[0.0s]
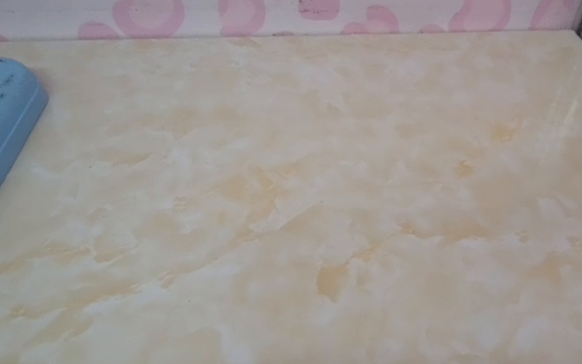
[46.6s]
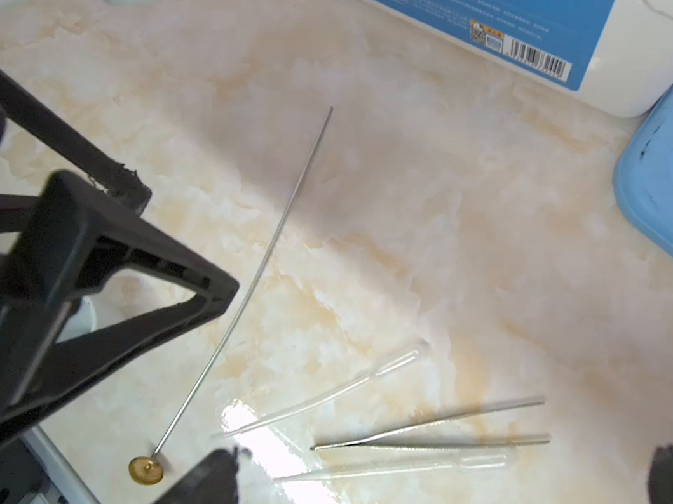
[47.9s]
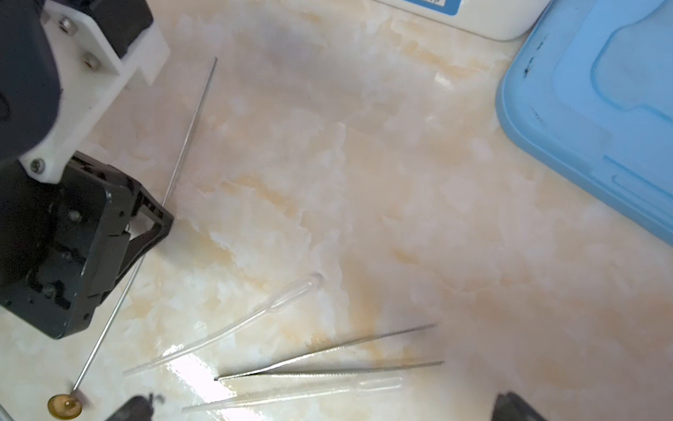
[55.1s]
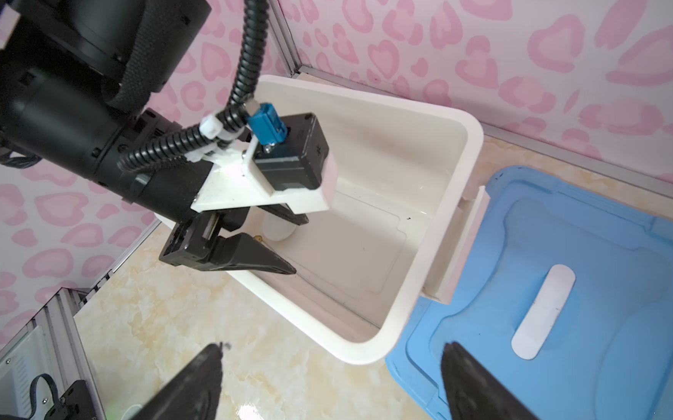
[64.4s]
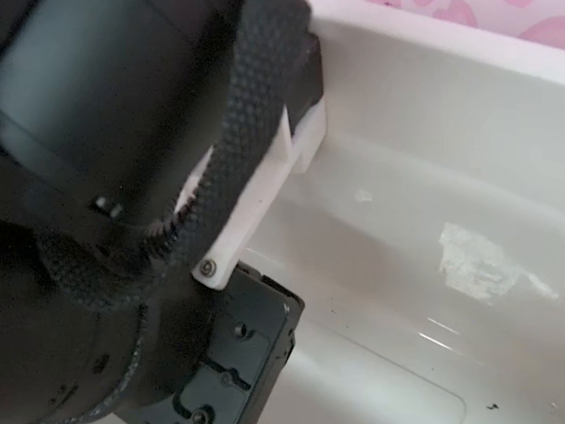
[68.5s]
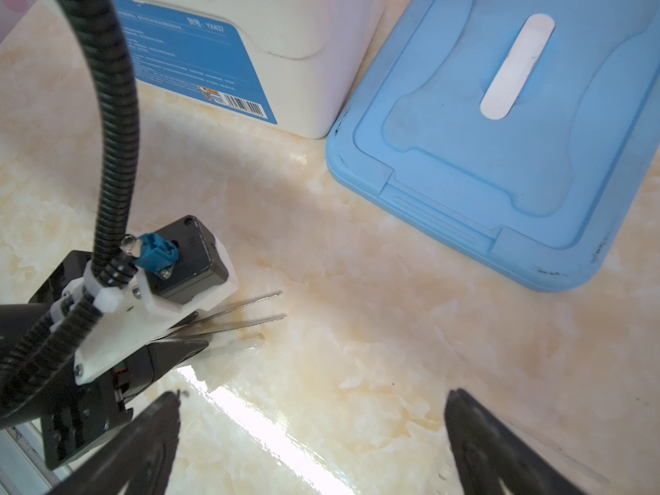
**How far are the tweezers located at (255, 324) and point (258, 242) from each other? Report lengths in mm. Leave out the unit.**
71

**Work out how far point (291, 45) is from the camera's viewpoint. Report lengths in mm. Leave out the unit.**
169

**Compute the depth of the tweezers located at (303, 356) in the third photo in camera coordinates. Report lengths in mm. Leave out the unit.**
218

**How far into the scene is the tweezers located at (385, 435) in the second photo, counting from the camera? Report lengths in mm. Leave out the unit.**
263

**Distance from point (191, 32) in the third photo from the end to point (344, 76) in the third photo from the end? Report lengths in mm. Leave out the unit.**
530

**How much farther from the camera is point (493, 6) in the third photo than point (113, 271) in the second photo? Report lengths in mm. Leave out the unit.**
100

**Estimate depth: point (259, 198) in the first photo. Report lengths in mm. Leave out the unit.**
269

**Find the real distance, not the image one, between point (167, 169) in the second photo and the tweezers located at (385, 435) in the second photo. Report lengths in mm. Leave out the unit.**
235

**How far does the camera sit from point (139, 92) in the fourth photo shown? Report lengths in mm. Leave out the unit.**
139

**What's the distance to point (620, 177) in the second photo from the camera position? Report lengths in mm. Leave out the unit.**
239

